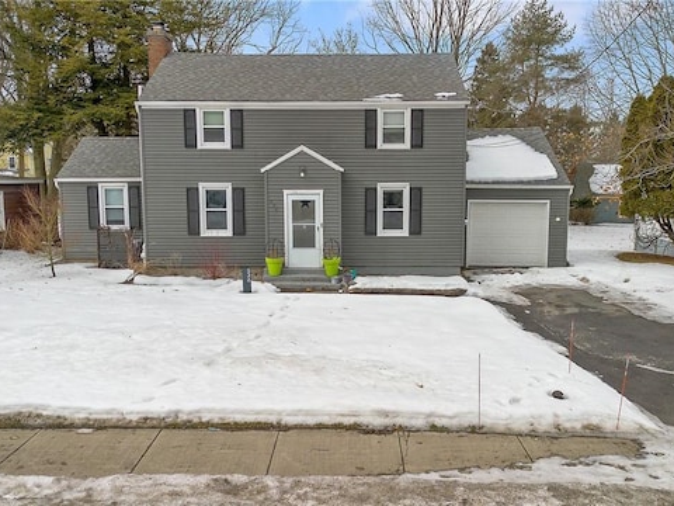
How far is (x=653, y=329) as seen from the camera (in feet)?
34.5

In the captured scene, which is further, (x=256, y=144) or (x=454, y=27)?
(x=454, y=27)

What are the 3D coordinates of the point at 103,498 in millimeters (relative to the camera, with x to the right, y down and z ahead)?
(-1801, 1888, 4332)

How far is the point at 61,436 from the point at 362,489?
3104 mm

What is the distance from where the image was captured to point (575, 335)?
33.1 feet

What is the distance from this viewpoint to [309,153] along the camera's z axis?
15.7 meters

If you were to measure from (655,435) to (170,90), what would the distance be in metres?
15.3

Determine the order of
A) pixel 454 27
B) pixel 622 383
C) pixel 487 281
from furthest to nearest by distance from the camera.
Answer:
pixel 454 27 > pixel 487 281 > pixel 622 383

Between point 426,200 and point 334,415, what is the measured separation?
37.3 ft

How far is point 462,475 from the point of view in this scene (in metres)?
4.75

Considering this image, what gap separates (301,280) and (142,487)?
1061 cm

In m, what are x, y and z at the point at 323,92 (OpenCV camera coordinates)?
(-0.40, -4.83, 16.79)

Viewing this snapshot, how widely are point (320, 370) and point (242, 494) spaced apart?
2.88m

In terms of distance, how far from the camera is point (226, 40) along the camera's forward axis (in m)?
31.3

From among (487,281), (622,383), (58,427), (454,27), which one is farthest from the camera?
(454,27)

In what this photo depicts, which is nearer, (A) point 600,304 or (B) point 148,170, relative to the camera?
(A) point 600,304

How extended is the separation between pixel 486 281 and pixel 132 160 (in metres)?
12.3

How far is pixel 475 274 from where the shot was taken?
1671cm

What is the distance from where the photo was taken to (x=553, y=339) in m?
9.80

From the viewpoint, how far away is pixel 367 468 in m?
4.88

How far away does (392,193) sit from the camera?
653 inches

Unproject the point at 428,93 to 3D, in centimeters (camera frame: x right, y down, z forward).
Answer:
(273, -474, 1658)
